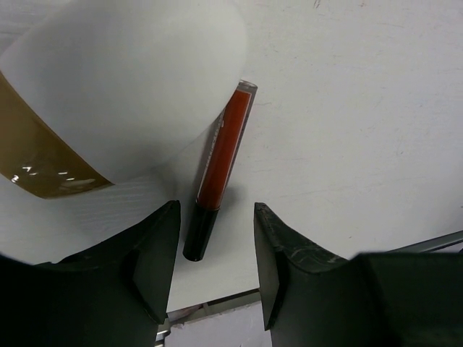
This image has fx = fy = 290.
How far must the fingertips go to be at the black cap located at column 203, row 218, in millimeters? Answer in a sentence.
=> The gap between the jaw tips and the black cap located at column 203, row 218 is about 12 millimeters.
